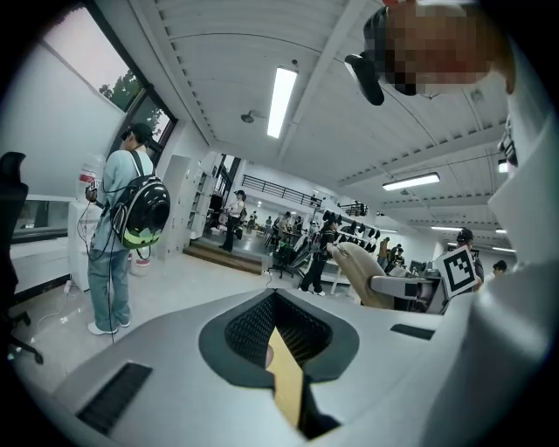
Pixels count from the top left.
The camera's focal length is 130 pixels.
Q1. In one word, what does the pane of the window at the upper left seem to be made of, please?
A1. Glass

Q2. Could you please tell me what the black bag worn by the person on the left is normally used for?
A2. Carrying belongings on the back

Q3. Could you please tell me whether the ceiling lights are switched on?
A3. Yes, they are on.

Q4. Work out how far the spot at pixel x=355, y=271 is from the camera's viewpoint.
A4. 0.19m

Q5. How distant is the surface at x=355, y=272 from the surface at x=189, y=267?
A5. 2.60m

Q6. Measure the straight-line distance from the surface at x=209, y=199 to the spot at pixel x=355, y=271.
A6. 3.33m

